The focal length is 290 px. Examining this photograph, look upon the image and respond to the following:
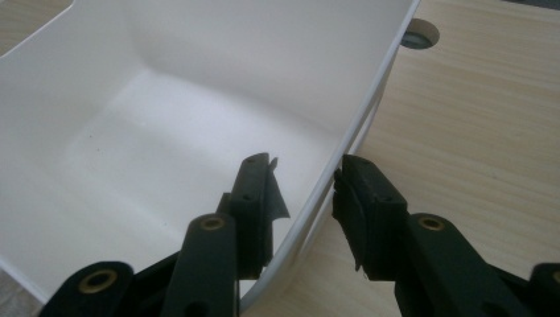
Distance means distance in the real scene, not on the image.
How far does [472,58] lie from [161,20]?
0.999 ft

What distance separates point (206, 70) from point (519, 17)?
1.108 ft

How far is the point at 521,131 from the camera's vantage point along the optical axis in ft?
0.806

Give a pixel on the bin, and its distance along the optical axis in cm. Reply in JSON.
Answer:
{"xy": [165, 119], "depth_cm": 27.2}

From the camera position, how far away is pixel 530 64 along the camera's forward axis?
0.278 metres

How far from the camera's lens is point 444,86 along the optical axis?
274mm

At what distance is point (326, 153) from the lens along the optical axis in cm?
24.8

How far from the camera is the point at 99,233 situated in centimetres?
22.1

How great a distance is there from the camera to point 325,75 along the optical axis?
0.237 metres

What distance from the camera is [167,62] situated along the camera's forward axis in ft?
0.953

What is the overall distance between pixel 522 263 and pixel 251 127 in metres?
0.229

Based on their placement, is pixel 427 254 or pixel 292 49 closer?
pixel 427 254

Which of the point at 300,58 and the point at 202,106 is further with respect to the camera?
the point at 202,106

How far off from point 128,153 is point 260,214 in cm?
22.5

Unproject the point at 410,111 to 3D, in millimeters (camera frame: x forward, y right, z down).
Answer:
(264, 120, -43)

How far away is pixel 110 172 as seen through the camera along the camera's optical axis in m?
0.250

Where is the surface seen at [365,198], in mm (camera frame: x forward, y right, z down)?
(79, 23, 11)

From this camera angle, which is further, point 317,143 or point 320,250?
point 317,143
